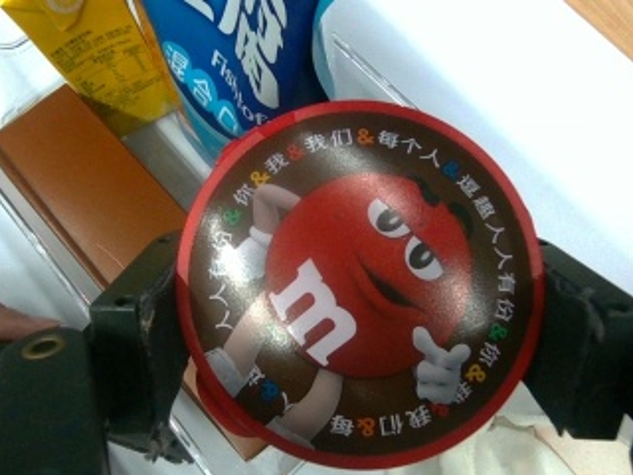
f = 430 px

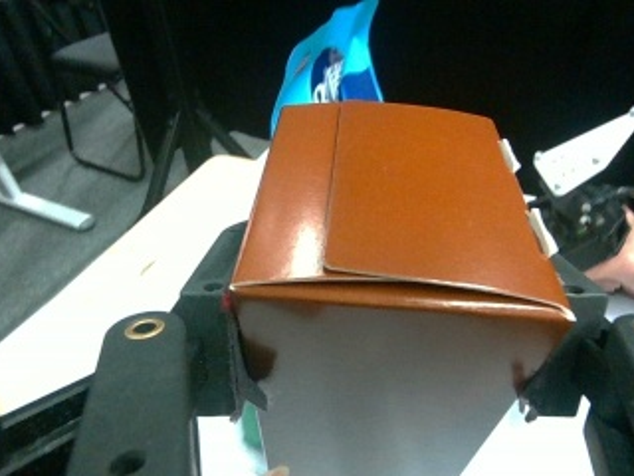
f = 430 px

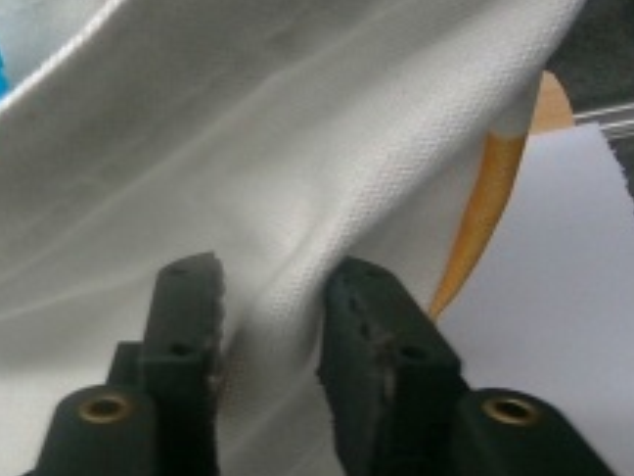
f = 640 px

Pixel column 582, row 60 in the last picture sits 139.3 centimeters from the camera.
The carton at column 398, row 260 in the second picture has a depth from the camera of 7.1 centimeters.
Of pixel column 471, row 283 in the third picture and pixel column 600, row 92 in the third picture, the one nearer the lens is pixel column 471, row 283 in the third picture.
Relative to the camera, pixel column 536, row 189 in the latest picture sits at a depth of 34.7 centimeters.
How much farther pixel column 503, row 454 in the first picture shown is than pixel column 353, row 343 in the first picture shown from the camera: 8.5 centimeters.
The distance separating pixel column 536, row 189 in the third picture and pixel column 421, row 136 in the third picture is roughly 25.7 centimeters.
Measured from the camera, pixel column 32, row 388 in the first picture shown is 5.5 centimeters away.
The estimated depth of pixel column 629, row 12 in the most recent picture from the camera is 144.8 centimeters.
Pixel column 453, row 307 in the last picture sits 31.3 centimeters from the camera.
